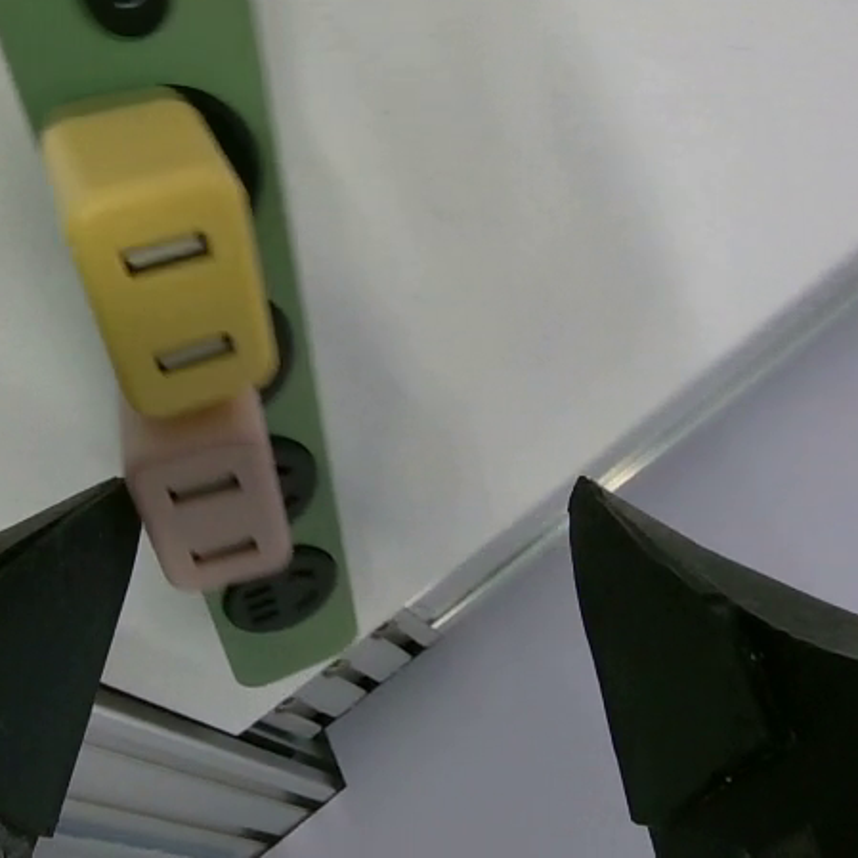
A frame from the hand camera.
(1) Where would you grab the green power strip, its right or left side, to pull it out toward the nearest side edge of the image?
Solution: left
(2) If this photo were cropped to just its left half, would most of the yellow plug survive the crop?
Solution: yes
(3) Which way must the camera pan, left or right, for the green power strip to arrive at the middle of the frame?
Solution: left
